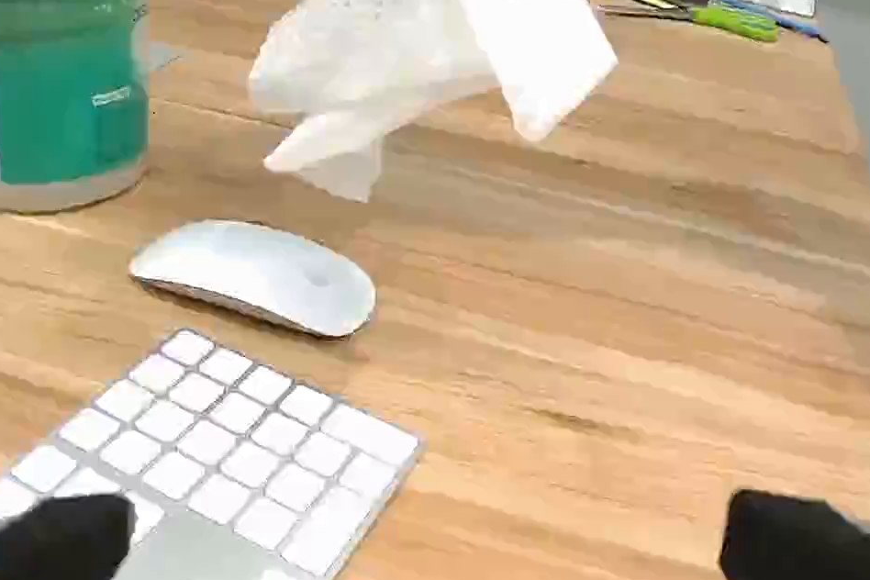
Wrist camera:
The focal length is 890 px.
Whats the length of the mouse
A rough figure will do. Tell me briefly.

Probably 108 millimeters.

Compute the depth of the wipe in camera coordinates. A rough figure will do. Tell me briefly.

I'd estimate 289 millimeters.

